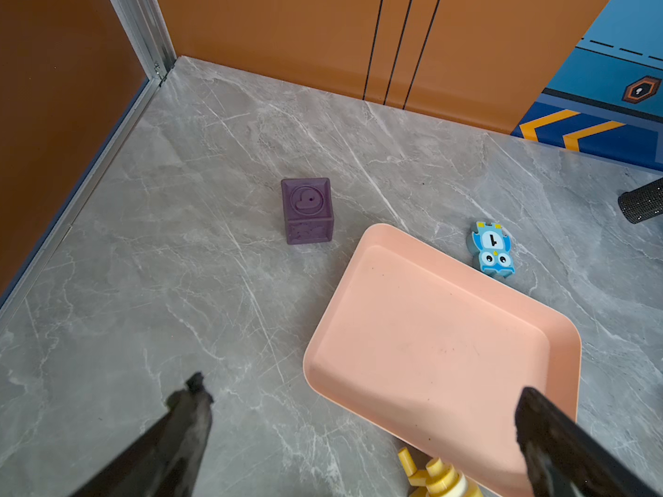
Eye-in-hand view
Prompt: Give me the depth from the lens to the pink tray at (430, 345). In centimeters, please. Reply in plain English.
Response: From where the picture was taken, the pink tray at (430, 345) is about 35.6 cm away.

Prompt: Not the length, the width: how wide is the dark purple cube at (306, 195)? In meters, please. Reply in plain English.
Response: The dark purple cube at (306, 195) measures 0.053 m across.

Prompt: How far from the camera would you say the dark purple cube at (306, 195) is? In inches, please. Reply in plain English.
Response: In this image, the depth of the dark purple cube at (306, 195) is roughly 14.1 in.

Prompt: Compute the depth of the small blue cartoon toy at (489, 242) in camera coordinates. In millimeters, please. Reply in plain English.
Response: From the lens, the small blue cartoon toy at (489, 242) is about 411 mm away.

